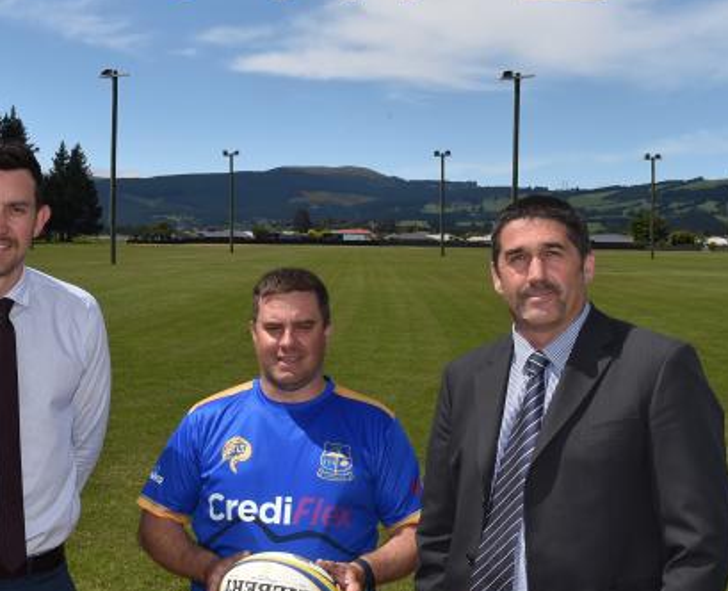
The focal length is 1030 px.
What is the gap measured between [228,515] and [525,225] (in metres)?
1.42

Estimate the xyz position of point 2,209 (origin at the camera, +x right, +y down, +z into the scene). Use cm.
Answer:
(-124, -29, 352)

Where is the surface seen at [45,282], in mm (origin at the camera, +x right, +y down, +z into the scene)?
(-1136, -47, 3662)

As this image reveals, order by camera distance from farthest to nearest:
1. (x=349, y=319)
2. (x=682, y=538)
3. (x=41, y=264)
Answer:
1. (x=41, y=264)
2. (x=349, y=319)
3. (x=682, y=538)

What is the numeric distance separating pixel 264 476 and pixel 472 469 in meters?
0.72

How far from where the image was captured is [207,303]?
1160 inches

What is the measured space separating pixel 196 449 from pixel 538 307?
1.30 m

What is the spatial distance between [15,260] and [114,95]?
58048mm

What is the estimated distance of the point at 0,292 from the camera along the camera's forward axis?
3.55 m

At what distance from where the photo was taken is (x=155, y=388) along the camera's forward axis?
15056 millimetres

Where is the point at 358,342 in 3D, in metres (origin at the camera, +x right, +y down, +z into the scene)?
(-0.11, 0.95, 20.70)

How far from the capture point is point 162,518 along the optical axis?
11.9 feet

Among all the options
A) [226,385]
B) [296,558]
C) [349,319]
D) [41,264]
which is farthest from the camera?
[41,264]

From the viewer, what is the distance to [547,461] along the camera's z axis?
311 cm

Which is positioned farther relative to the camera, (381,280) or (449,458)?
(381,280)

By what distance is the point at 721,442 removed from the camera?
120 inches

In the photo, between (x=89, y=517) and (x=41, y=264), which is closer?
(x=89, y=517)

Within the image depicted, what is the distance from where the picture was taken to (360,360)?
18.2 meters

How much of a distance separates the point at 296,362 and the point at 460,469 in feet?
2.16

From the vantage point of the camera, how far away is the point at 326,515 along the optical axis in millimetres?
3507

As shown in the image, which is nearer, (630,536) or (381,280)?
(630,536)

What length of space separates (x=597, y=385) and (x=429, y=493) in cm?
69

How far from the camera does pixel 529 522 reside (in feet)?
10.3
